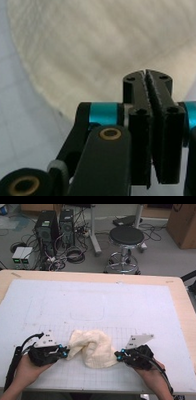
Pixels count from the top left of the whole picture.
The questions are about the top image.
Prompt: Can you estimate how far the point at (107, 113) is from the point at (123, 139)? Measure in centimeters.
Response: Approximately 1.5 centimeters.

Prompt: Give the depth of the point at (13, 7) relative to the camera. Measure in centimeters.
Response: Somewhere near 16.7 centimeters.

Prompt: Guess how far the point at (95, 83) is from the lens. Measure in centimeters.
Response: Somewhere near 12.6 centimeters.

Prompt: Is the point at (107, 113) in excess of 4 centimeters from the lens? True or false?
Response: True

